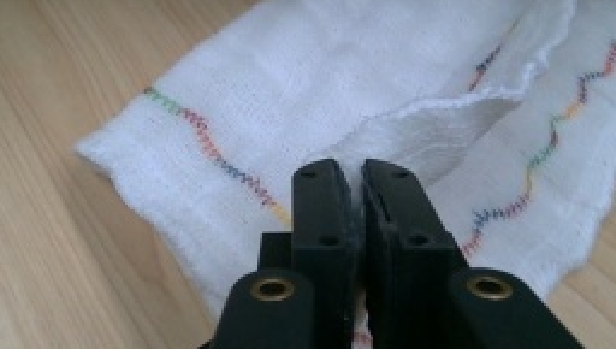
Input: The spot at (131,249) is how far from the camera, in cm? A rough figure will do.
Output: Looks like 16 cm.
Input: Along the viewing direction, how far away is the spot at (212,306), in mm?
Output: Its depth is about 154 mm.
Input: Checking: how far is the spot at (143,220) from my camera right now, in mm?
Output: It's 166 mm away.
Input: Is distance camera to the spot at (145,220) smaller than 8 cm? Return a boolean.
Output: False
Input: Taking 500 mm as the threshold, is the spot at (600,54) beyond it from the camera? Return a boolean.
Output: False
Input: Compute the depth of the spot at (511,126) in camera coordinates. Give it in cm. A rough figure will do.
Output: Roughly 21 cm from the viewpoint.
